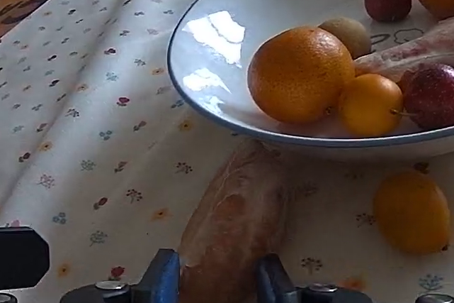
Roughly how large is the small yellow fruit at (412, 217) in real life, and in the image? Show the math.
Real size ~ 2.7 cm
Opposite edges: (412, 170), (412, 255)
Apparent size = 255 - 170 = 85 px
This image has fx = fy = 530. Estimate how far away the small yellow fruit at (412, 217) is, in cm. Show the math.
Distance = focal length * real size / apparent size = 530 * 2.7 / 85 = 16.8 cm
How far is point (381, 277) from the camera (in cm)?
16.0
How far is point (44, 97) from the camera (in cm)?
34.3
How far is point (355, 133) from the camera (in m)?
0.20
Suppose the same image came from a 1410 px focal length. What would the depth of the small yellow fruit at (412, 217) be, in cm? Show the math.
Distance = focal length * real size / apparent size = 1410 * 2.7 / 85 = 44.8 cm
